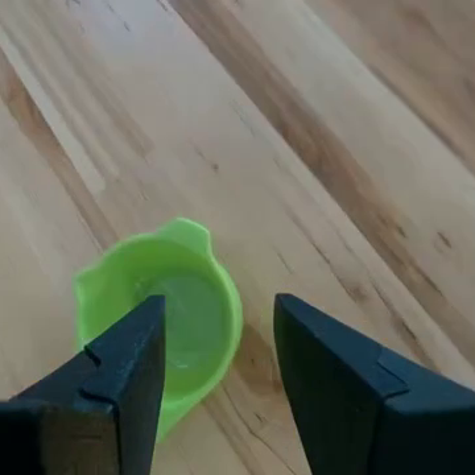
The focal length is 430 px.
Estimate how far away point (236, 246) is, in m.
0.188
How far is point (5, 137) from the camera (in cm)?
24.0
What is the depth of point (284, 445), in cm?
17.2
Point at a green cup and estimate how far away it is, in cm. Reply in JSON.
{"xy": [160, 263], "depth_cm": 18.1}
